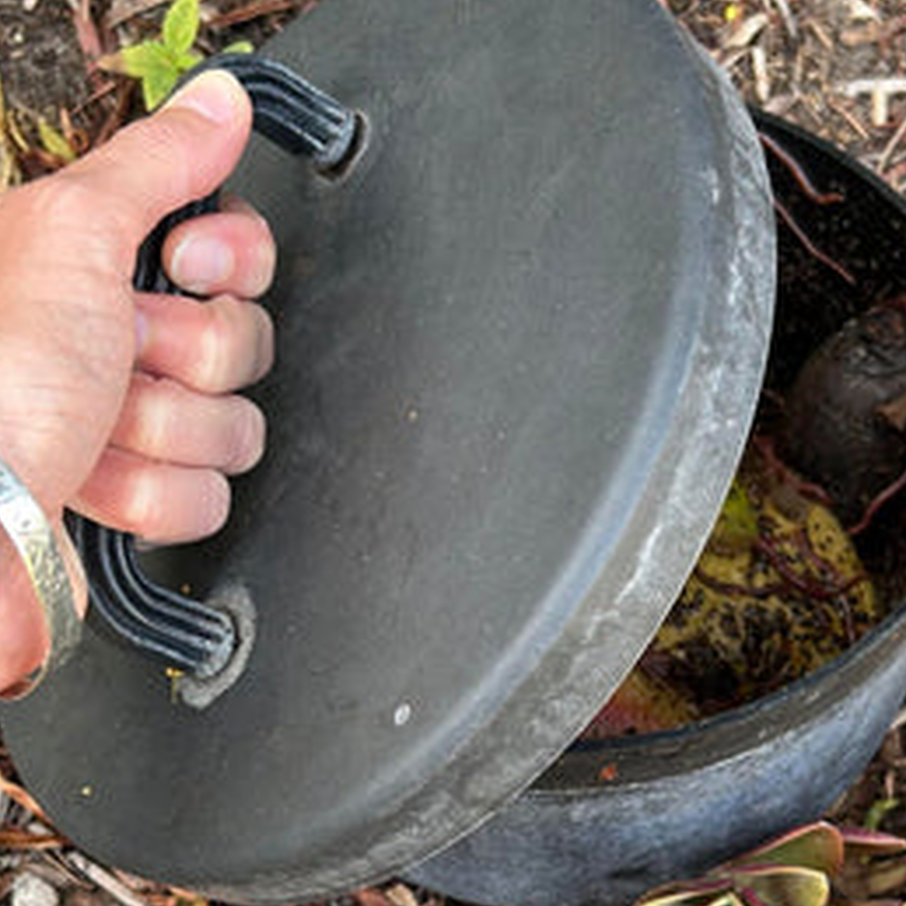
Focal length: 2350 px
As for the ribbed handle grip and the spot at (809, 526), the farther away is the spot at (809, 526).
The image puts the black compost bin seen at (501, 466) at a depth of 0.546 m.
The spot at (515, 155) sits 0.577 m from the camera.
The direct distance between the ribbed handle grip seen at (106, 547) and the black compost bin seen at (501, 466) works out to 0.099 m.
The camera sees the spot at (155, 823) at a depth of 0.605 m.
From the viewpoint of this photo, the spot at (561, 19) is 0.582 m away.
